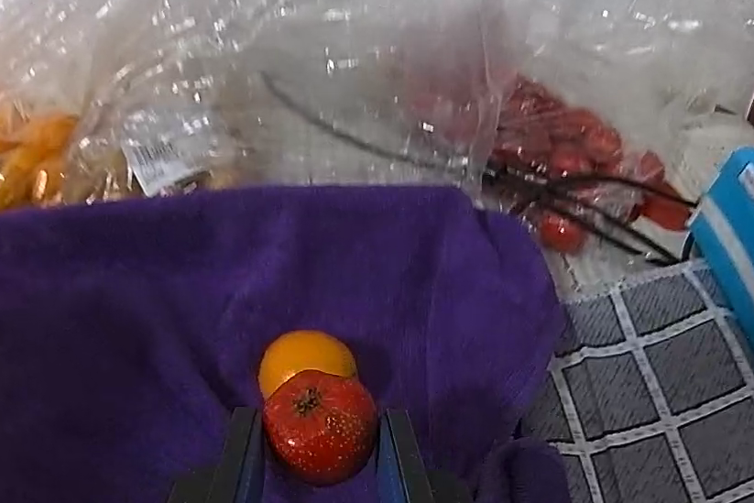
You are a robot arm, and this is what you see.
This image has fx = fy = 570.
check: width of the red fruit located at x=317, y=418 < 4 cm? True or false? true
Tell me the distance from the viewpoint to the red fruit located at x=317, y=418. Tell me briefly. Maybe 11.0 cm.
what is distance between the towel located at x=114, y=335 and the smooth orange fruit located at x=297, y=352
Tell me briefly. Estimated: 9.1 cm.
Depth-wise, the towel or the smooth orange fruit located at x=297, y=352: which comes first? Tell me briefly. The smooth orange fruit, by the look of it.
